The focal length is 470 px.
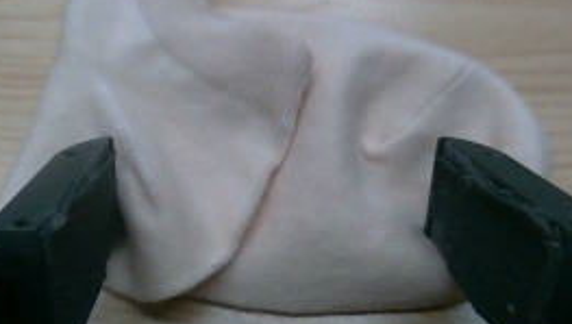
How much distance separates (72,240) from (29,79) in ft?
0.257

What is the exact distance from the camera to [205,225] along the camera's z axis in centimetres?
9.0

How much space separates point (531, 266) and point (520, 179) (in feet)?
0.048

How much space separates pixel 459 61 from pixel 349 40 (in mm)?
25

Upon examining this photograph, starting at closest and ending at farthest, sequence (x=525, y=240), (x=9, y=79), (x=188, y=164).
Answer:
(x=525, y=240), (x=188, y=164), (x=9, y=79)

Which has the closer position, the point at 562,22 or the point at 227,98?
the point at 227,98

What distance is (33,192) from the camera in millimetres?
69

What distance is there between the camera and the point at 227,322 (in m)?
0.100

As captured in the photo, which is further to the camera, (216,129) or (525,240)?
(216,129)

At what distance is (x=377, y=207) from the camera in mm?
95

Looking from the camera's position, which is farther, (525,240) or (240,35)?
(240,35)

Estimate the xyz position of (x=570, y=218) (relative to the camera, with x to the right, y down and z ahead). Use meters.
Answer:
(0.037, 0.007, 0.067)

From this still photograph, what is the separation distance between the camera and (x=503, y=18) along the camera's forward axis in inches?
5.65

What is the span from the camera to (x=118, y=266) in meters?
0.088

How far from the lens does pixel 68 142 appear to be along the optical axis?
0.099 m

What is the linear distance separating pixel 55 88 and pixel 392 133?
85 mm

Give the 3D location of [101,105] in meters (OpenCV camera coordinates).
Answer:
(-0.042, -0.013, 0.102)

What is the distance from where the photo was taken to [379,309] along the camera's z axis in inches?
4.08

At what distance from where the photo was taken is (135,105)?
0.103 meters

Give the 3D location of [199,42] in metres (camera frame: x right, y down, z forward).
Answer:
(-0.021, -0.029, 0.112)

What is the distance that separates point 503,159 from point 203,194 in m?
0.055

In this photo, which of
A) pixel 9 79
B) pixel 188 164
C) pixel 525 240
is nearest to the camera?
pixel 525 240

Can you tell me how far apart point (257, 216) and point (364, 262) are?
0.023 meters
